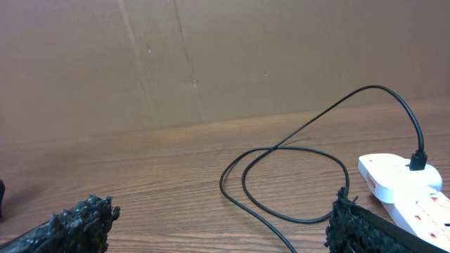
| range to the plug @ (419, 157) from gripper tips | 0.29 metres |
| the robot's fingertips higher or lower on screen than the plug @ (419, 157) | lower |
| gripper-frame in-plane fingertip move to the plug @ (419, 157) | right 0.23 metres and down 0.07 metres |
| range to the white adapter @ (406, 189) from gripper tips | 0.28 metres |
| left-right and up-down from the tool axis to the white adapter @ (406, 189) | right 0.21 metres and down 0.11 metres |
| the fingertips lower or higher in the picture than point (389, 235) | higher |
